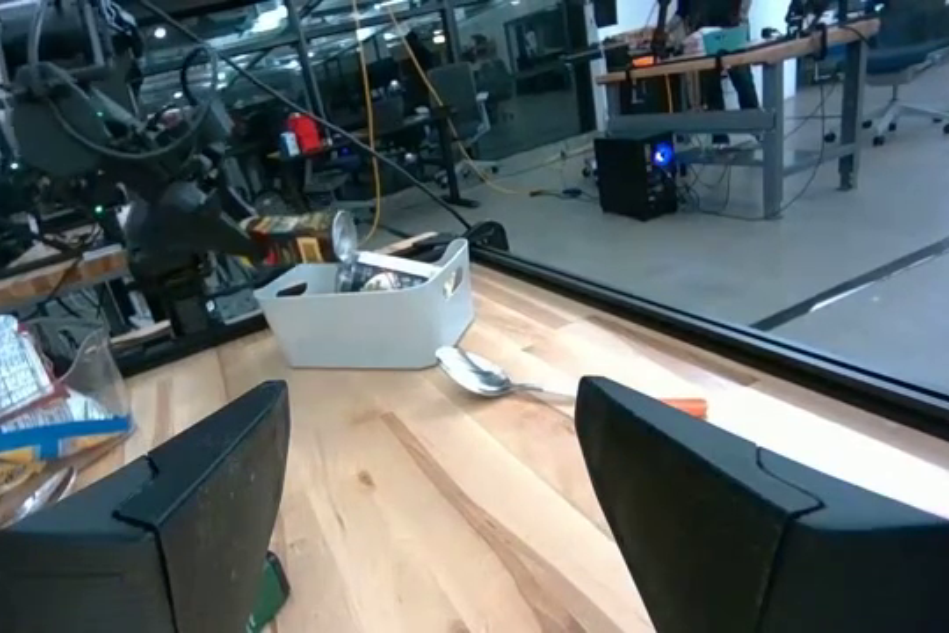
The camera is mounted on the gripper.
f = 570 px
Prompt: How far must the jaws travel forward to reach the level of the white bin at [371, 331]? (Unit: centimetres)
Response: 38.0 cm

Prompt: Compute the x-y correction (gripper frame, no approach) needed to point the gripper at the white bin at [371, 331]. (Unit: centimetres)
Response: 2.9 cm to the left, then 13.8 cm down

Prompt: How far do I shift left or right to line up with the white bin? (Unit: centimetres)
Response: 2.9 cm to the left

